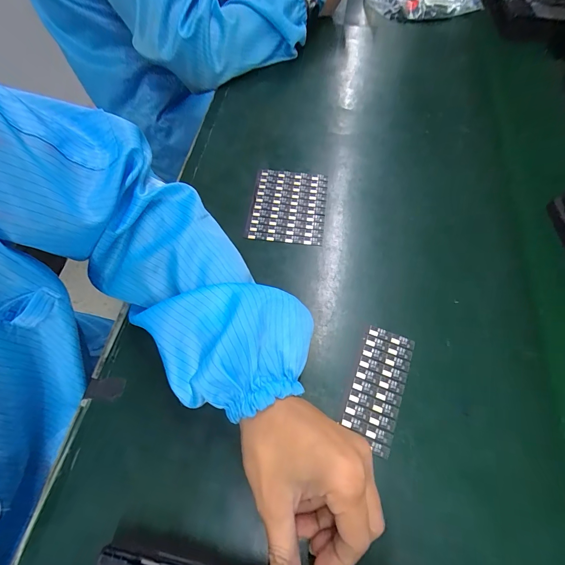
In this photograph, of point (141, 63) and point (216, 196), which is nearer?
point (216, 196)

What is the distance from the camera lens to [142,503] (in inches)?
9.04

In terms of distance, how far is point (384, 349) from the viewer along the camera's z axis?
27.3 cm

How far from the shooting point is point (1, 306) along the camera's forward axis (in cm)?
19.8

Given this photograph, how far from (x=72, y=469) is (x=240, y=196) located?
0.956 ft

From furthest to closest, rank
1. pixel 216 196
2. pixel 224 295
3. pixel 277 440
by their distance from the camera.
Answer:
1. pixel 216 196
2. pixel 224 295
3. pixel 277 440

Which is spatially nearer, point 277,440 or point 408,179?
point 277,440

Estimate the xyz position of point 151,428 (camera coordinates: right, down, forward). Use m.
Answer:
(-0.107, 0.119, 0.252)

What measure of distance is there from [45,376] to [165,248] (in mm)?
147

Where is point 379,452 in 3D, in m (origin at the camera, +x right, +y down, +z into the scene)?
(0.075, 0.131, 0.238)

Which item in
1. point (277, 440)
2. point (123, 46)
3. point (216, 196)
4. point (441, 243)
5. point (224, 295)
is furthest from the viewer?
point (123, 46)

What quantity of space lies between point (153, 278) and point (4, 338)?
101 mm

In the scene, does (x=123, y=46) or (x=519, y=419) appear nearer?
(x=519, y=419)

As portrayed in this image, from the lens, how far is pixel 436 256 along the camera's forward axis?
1.039 feet

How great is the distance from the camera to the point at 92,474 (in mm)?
238

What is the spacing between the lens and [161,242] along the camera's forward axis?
247mm

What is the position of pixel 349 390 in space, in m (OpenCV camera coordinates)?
(0.056, 0.090, 0.258)

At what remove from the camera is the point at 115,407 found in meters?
0.259

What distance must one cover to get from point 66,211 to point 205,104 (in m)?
0.508

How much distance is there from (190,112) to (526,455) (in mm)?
720

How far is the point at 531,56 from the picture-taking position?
604mm

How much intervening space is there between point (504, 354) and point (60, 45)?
843 millimetres

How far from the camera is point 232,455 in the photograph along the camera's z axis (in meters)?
0.242
